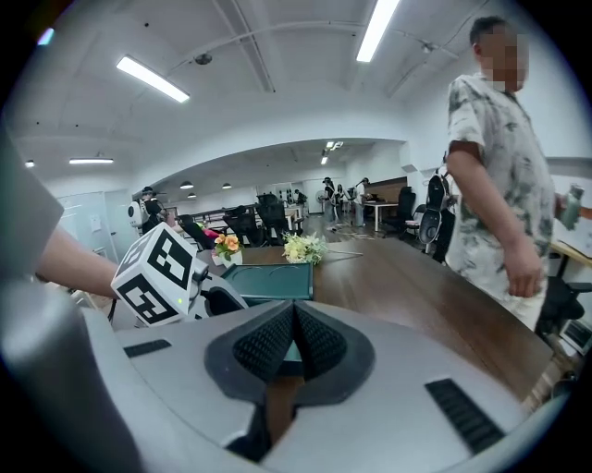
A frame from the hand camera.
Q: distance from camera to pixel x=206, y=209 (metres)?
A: Depth: 4.53 meters.
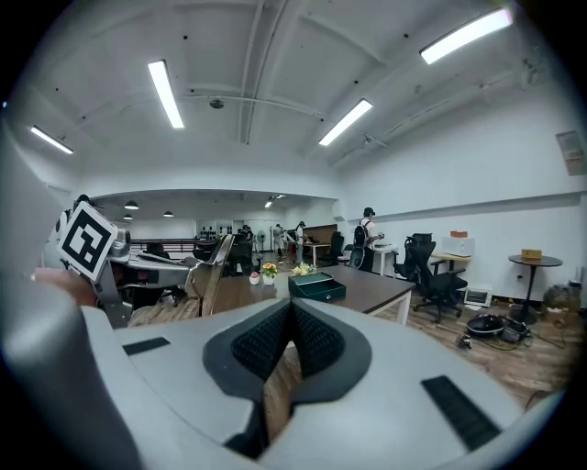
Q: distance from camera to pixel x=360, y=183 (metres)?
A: Depth: 3.21 meters.
